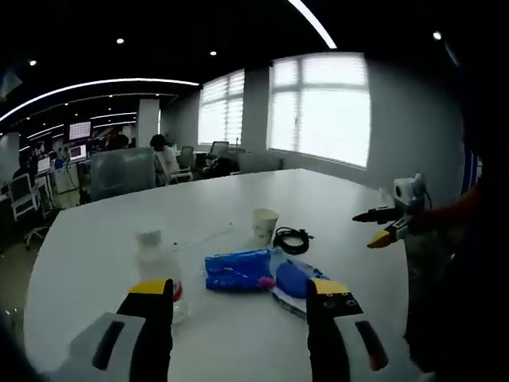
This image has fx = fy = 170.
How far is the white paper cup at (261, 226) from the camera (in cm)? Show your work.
Real size ≈ 6.3 cm
Endpoints: (252, 223), (274, 230)
Size in pixels = √((274 − 252)² + (230 − 223)²) = 23 px
Depth = focal length × real size ÷ size in pixels = 170 × 6.3 ÷ 23 = 46.6 cm
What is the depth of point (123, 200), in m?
0.675
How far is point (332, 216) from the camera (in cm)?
59.6
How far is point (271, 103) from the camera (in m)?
2.522
